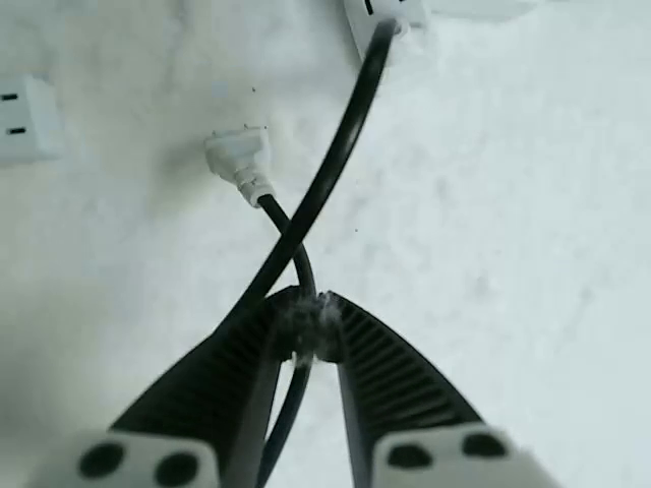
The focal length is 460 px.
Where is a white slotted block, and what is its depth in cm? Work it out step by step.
Position in the image: (20, 116)
Endpoints: (31, 75), (31, 161)
Apparent size = 161 − 75 = 86 px
Real size ≈ 3.0 cm
Distance = focal length × real size / apparent size = 460 × 3.0 / 86 = 16.0 cm
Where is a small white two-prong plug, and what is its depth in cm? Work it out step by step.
Position in the image: (239, 157)
Endpoints: (211, 171), (268, 165)
Apparent size = √((268 − 211)² + (171 − 165)²) = 57 px
Real size ≈ 2.3 cm
Distance = focal length × real size / apparent size = 460 × 2.3 / 57 = 18.6 cm
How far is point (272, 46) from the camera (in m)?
0.182
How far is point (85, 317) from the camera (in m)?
0.190
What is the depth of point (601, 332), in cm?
22.0
